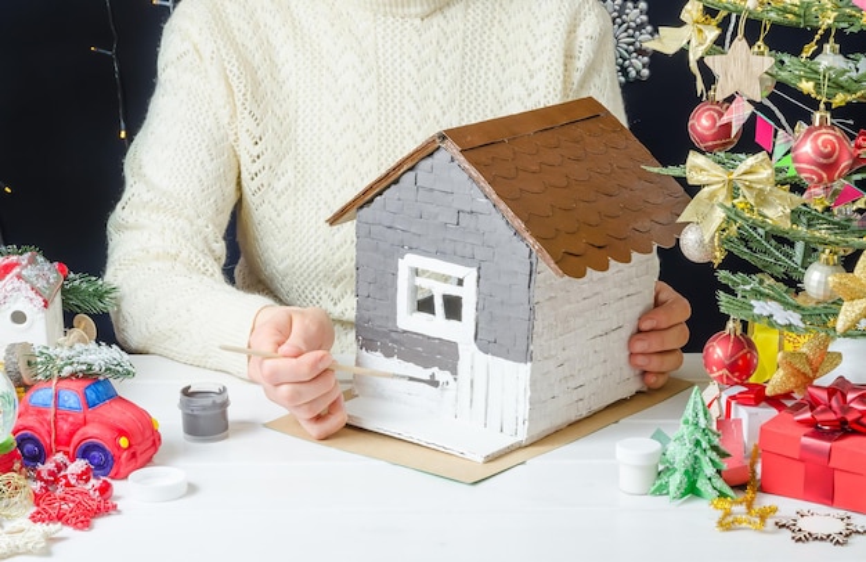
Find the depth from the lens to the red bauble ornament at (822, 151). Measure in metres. 1.45
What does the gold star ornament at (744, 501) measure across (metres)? 0.05
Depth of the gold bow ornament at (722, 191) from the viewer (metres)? 1.54
